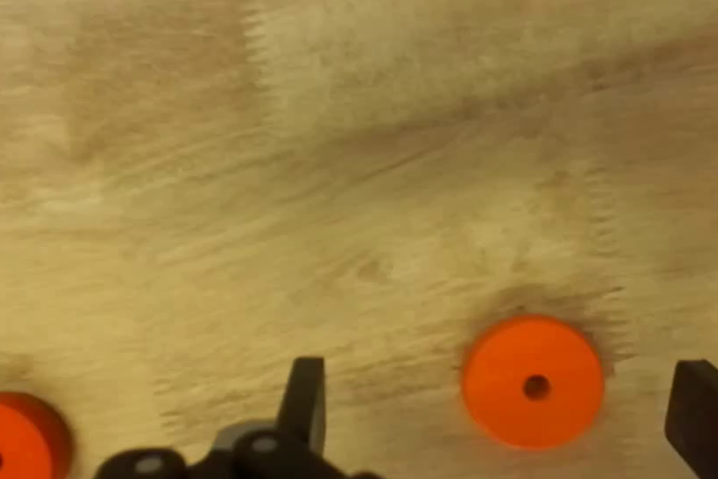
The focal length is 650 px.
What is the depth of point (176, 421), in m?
0.19
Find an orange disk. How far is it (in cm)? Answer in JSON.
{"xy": [531, 370], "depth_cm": 17.5}
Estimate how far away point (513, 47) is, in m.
0.17
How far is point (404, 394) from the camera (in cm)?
18.7
